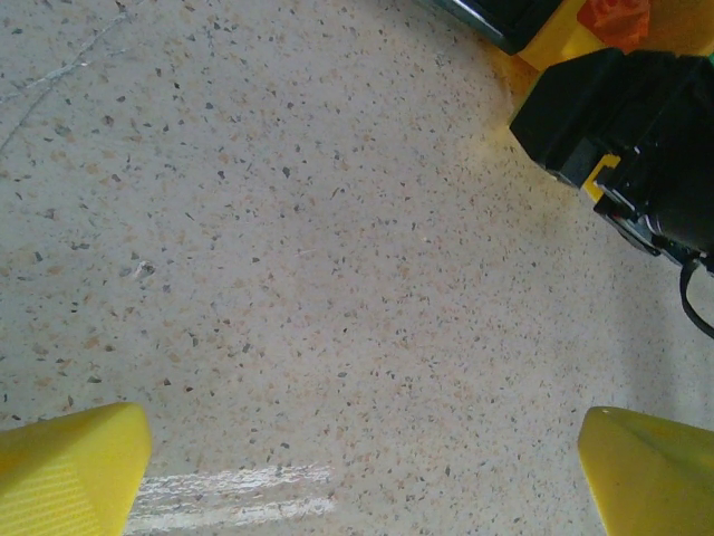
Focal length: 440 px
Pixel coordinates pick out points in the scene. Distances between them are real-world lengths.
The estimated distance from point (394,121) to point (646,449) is 0.181 meters.
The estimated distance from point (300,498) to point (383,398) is 0.057 meters.
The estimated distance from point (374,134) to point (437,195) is 0.049 meters.
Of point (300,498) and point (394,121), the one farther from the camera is point (394,121).
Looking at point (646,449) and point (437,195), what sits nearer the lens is point (646,449).
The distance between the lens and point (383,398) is 0.209 meters.
